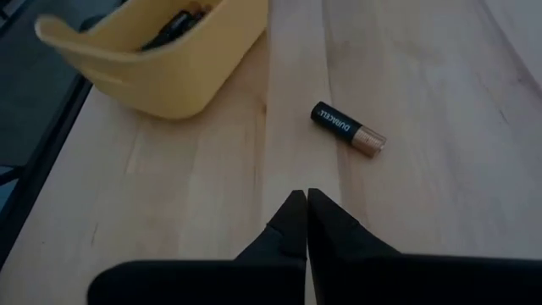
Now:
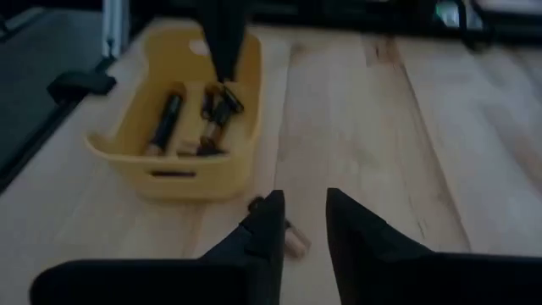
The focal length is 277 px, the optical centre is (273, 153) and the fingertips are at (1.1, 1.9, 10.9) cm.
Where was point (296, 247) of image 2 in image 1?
[370, 144]
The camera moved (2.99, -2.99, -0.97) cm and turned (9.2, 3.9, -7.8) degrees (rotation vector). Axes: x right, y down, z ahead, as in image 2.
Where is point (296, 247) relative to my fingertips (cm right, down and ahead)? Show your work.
Match in image 1: (370, 144)
Lens distortion: small
With the camera's turn undone = (370, 144) rotated by (-9.2, -3.9, 7.8) degrees = (348, 200)
Shift in x = 348 - 296 = 52 px
Pixels from centre = 348 - 273 = 75 px
Depth = (focal length × move right - pixels from centre × move ahead) / shift = (277 × 2.99 - 75 × (-0.97)) / 52 = (828.23 - (-72.75)) / 52 = 900.98 / 52 = 17.3 cm
Right of the camera = (x - centre x) × depth / focal length = (296 - 273) × 17.3 / 277 = 1.4 cm
Down from the camera = (y - centre y) × depth / focal length = (247 - 153) × 17.3 / 277 = 5.9 cm
Offset = (right, down, depth) - fingertips = (1.4, 5.9, 17.3) - (1.1, 1.9, 10.9) = (0.3, 4.0, 6.4) cm
Between the fingers? no
